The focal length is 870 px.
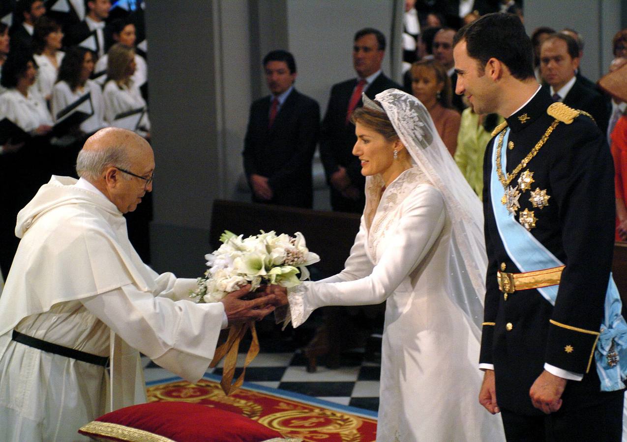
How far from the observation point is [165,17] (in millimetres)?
8156

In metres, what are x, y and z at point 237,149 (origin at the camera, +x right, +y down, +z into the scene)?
(-0.69, -0.65, 7.86)

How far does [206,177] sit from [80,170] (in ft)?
16.5

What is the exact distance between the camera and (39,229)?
2803 millimetres

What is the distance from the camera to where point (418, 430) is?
3092 millimetres

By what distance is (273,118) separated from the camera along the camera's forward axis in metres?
6.94

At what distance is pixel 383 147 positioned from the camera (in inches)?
130

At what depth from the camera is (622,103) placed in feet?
22.4

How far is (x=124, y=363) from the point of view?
298 cm

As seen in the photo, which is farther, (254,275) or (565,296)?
(254,275)

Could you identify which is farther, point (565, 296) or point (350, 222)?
point (350, 222)

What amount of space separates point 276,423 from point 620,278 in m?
2.01

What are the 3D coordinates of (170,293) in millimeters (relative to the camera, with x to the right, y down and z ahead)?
(-552, 283, 3357)

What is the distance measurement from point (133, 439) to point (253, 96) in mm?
5621

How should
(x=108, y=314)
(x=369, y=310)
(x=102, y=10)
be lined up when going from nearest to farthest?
(x=108, y=314), (x=369, y=310), (x=102, y=10)

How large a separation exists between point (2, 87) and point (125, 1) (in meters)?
2.56

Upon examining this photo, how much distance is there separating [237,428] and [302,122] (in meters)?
4.40

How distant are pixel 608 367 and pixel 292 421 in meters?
2.91

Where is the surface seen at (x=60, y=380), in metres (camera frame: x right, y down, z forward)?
(-0.83, 0.52, 2.84)

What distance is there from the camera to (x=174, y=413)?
2682 millimetres

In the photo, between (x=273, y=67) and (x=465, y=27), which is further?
(x=273, y=67)

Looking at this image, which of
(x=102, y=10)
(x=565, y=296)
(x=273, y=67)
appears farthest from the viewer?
(x=102, y=10)

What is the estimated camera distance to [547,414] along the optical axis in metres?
2.27
